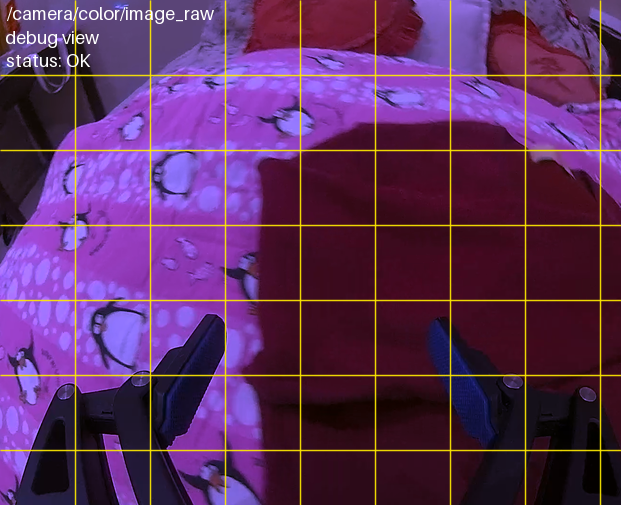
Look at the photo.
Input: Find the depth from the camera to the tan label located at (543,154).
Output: 16.8 cm
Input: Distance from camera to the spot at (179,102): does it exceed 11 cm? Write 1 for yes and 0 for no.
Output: 1
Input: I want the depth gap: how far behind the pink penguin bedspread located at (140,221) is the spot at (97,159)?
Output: 3.9 cm
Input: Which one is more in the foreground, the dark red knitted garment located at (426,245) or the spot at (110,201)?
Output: the dark red knitted garment located at (426,245)
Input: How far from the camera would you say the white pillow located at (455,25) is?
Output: 47.4 cm
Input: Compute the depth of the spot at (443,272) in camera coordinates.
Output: 15.6 cm
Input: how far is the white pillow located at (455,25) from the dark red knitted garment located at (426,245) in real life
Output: 66.7 cm
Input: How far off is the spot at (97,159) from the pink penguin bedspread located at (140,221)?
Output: 13.1 cm
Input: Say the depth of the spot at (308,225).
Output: 17.5 cm
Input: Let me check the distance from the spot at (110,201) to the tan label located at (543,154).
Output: 37.8 cm
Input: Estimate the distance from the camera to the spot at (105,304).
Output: 18.0 cm
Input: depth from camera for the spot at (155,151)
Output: 24.0 cm
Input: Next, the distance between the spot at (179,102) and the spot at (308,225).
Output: 22.1 cm
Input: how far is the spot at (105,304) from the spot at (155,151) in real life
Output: 14.7 cm
